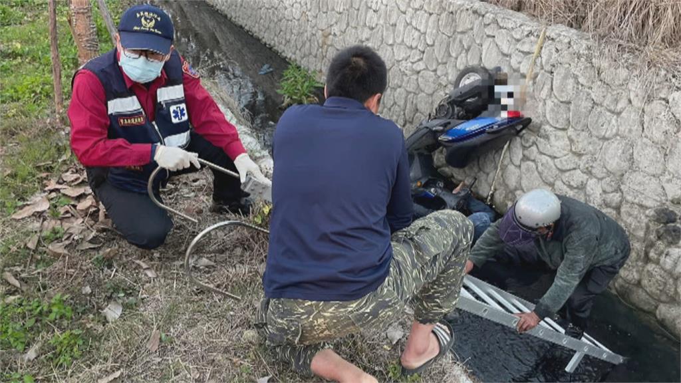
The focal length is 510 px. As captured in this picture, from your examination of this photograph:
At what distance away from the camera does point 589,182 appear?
16.1 ft

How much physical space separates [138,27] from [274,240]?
70.4 inches

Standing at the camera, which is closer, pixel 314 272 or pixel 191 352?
pixel 314 272

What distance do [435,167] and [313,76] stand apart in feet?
12.0

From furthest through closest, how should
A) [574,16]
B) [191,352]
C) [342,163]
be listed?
[574,16] → [191,352] → [342,163]

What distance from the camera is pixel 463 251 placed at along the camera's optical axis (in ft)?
9.11

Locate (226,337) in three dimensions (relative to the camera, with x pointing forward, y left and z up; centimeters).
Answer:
(310, 69, -89)

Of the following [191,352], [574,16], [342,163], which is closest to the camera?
[342,163]

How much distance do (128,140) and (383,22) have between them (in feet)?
16.9

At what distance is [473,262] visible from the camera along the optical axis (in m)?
4.23

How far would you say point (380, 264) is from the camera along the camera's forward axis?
2404 millimetres

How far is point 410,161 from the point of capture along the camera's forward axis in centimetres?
593

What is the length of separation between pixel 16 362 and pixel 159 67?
194cm

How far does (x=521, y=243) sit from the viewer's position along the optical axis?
380 cm

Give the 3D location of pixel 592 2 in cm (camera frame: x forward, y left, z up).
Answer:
(499, -247, 185)

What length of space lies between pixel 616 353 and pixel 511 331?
86 centimetres

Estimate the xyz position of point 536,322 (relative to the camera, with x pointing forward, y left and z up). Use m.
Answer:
(3.60, -1.38, -0.93)

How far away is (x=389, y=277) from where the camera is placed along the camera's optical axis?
2.47 m

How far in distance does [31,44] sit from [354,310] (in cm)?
801

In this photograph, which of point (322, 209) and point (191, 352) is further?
point (191, 352)

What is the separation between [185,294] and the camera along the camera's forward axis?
3398mm

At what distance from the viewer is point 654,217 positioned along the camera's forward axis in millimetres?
4344

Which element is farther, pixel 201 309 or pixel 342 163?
pixel 201 309
